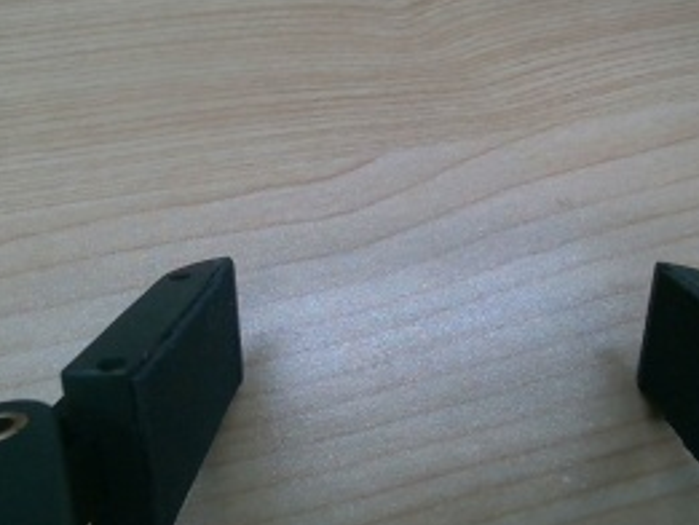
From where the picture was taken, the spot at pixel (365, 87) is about 16 centimetres away.
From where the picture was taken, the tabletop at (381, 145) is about 15 centimetres away.
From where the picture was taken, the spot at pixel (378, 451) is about 12 centimetres away.
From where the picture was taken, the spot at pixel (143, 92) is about 16 centimetres away.
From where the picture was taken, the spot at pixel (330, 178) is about 15 centimetres away.
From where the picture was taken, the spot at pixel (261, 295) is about 13 centimetres away.
